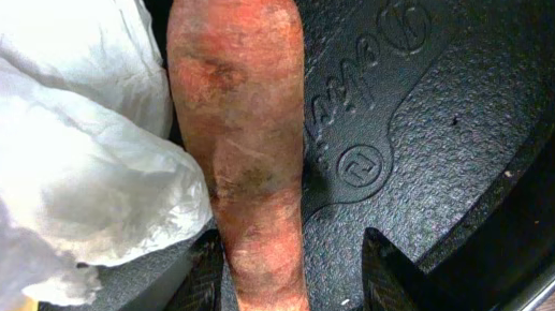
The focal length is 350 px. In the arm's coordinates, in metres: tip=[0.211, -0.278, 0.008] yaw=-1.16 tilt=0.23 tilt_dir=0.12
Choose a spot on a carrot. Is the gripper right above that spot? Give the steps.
Carrot: at (235, 33)
Going straight down, the gripper lands at: (290, 247)
Offset right in the picture: about -0.012 m
Offset up in the picture: about 0.055 m
Picture right, in the arm's axes = (cos(yaw), sin(yaw)) = (cos(-1.16), sin(-1.16)) = (0.399, -0.917)
Picture up, in the arm's axes = (-sin(yaw), cos(yaw)) = (0.917, 0.399)
Move = offset right * picture right + offset up * picture up = -0.012 * (0.399, -0.917) + 0.055 * (0.917, 0.399) = (0.046, 0.033) m
Target = tip + move = (0.211, -0.278) + (0.046, 0.033) = (0.257, -0.245) m
Length of the move = sqrt(0.046^2 + 0.033^2) = 0.057 m
Lined up (within 0.02 m)? 0.057 >= 0.02, so no
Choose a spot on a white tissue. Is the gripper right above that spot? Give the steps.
White tissue: at (77, 189)
Going straight down, the gripper lands at: (290, 247)
Offset right in the picture: about -0.036 m
Offset up in the picture: about 0.031 m
Picture right, in the arm's axes = (cos(yaw), sin(yaw)) = (cos(-1.16), sin(-1.16)) = (0.399, -0.917)
Picture up, in the arm's axes = (-sin(yaw), cos(yaw)) = (0.917, 0.399)
Move = offset right * picture right + offset up * picture up = -0.036 * (0.399, -0.917) + 0.031 * (0.917, 0.399) = (0.014, 0.045) m
Target = tip + move = (0.211, -0.278) + (0.014, 0.045) = (0.225, -0.233) m
Length of the move = sqrt(0.014^2 + 0.045^2) = 0.047 m
Lined up (within 0.02 m)? 0.047 >= 0.02, so no
